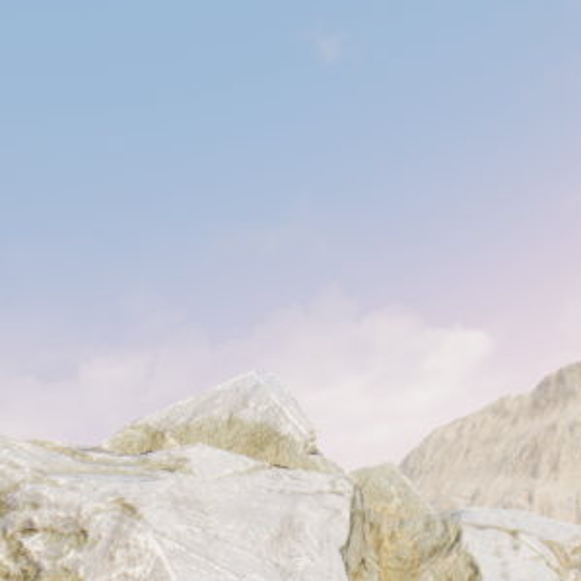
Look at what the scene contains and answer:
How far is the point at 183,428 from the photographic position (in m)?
13.0

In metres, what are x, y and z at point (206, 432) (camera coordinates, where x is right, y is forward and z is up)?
(-1.68, 12.80, -3.03)

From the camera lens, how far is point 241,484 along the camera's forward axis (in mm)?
10211

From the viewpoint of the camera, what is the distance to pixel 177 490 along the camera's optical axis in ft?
31.1

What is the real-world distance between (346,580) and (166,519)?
2.80 metres

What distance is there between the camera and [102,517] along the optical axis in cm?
883

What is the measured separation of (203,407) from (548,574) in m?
7.60

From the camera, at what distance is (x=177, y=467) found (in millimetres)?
10118

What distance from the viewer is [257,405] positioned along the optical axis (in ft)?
43.0

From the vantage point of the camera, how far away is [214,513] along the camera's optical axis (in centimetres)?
925

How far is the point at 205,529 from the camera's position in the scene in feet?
29.0

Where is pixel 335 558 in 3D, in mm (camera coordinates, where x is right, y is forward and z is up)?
(707, 9188, -4199)

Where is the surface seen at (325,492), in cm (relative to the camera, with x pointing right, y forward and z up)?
(65, 1074, -367)

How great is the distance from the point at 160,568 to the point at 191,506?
1446 millimetres

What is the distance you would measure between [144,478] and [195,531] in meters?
1.50

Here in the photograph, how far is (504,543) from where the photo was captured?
36.2ft
